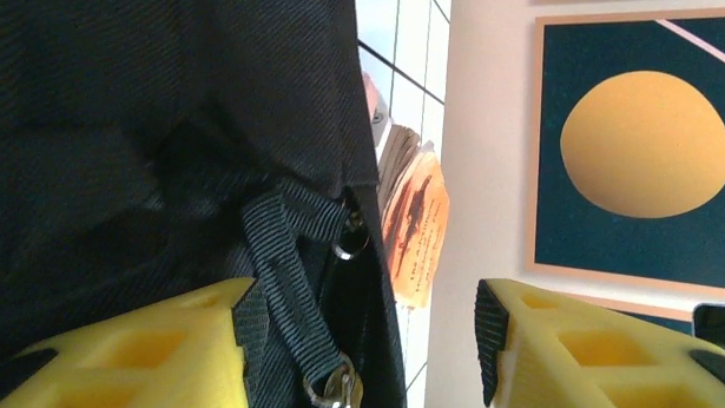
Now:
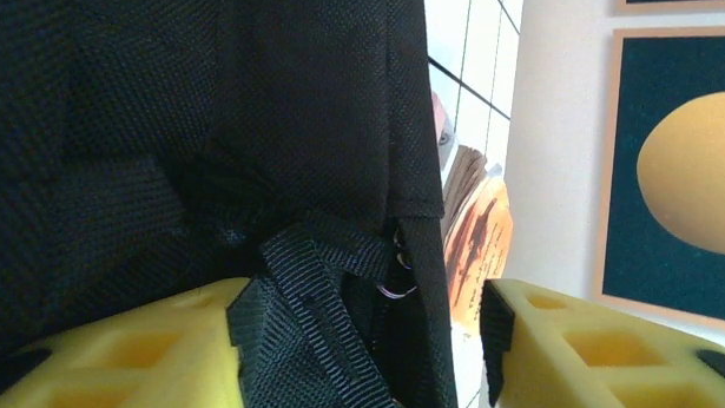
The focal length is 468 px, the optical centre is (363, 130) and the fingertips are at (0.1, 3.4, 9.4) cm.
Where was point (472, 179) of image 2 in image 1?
[406, 156]
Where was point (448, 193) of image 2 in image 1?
[384, 171]
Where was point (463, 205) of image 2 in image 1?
[399, 181]
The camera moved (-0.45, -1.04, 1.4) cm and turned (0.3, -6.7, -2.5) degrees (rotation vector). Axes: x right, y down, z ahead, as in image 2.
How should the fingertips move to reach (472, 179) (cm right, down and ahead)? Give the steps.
Match in image 1: (406, 156)
Lens distortion: small
With the camera's turn undone = (406, 156) rotated by (-0.3, 6.7, 2.5) degrees = (461, 162)
Parallax in y = 162 − 179 = -17 px
Pixels from centre = 162 − 130 = 32 px
Depth = (focal length × move down − pixels from centre × move ahead) / parallax = (468 × (-1.04) − 32 × 1.4) / (-17) = (-486.72 − 44.8) / (-17) = -531.52 / (-17) = 31.3 cm
Right of the camera = (x − centre x) × depth / focal length = (472 − 363) × 31.3 / 468 = 7.3 cm
Down from the camera = (y − centre y) × depth / focal length = (179 − 130) × 31.3 / 468 = 3.3 cm
Offset = (right, down, depth) − fingertips = (7.3, 3.3, 31.3) − (0.1, 3.4, 9.4) = (7.2, -0.1, 21.9) cm
Would the fingertips close on that exact spot? no
